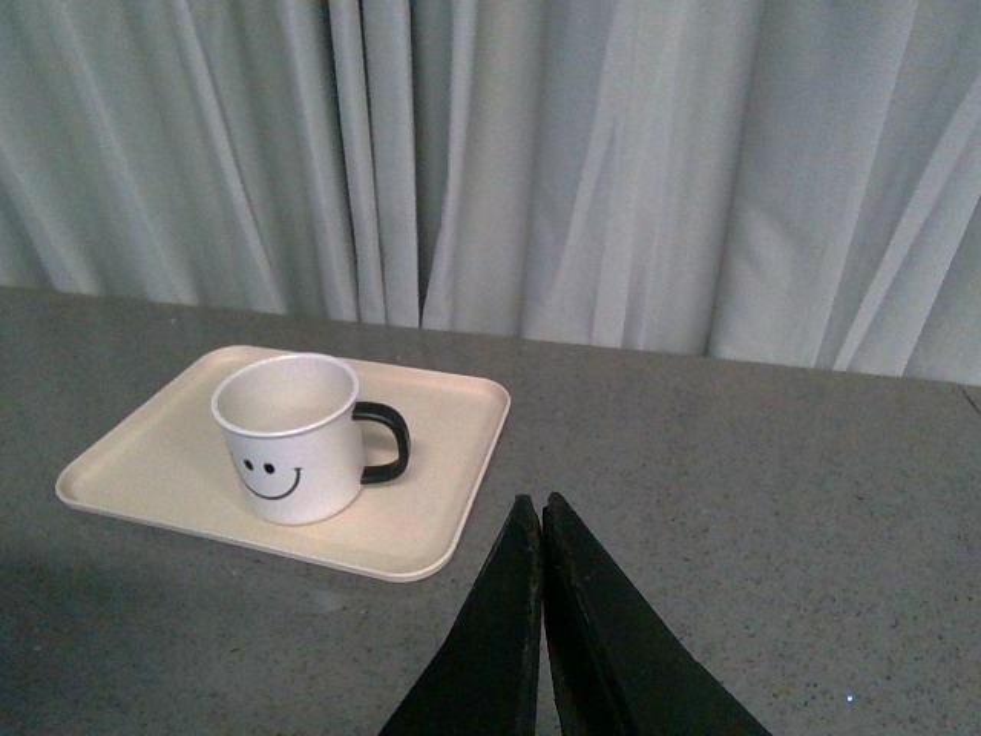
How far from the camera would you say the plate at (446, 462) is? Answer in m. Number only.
0.484

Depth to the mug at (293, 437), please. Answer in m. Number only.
0.374

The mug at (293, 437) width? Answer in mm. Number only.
99

